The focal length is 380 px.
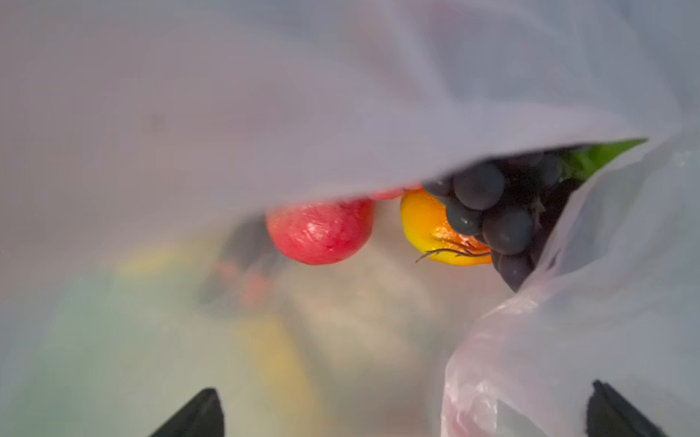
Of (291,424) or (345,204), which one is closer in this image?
(345,204)

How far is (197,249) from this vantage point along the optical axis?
29.6 cm

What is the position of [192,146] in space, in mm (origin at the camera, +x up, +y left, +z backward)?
(52, 113, -298)

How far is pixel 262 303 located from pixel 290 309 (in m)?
0.021

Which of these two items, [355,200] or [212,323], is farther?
[212,323]

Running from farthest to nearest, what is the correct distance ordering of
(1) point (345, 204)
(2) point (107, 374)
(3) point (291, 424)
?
(2) point (107, 374)
(3) point (291, 424)
(1) point (345, 204)

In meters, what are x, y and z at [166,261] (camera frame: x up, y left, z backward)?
(-0.028, 0.132, -0.305)

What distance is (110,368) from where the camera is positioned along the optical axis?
0.325m

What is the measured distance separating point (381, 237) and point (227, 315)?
125 millimetres

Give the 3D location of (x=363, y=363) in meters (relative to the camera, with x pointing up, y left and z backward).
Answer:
(-0.091, -0.012, -0.263)

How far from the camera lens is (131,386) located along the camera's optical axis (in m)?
0.321

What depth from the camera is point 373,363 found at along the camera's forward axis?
0.857 feet

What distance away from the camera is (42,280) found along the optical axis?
13.33 inches

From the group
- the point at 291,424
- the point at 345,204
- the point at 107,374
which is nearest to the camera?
the point at 345,204

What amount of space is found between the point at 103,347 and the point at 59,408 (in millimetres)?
62

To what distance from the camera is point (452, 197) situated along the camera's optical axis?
15.0 centimetres

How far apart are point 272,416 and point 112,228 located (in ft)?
0.587

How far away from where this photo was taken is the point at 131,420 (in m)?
0.323

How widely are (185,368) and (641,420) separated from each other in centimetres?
29.8

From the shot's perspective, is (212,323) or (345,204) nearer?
(345,204)

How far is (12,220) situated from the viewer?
344 millimetres

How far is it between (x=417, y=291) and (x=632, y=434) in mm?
175

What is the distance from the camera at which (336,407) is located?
27.1cm
